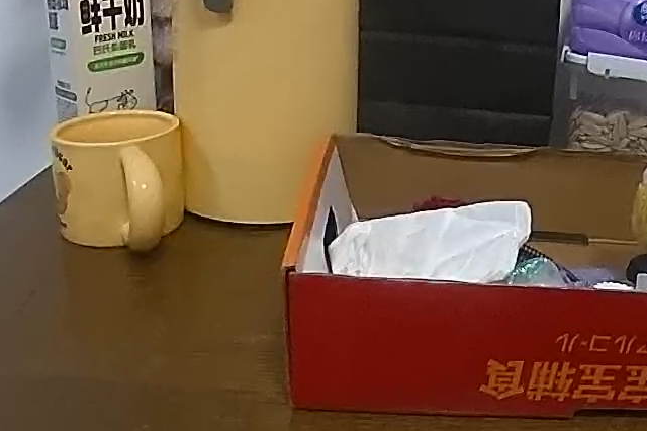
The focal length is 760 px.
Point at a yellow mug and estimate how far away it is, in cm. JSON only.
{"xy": [116, 173], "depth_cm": 47.6}
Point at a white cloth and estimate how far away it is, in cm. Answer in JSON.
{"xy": [436, 239], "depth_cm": 36.2}
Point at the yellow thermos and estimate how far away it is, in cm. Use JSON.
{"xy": [268, 47], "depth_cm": 48.6}
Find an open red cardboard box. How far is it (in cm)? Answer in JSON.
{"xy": [597, 356], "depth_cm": 31.9}
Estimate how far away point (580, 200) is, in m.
0.518
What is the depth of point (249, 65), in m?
0.490
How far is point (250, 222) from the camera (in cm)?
53.6
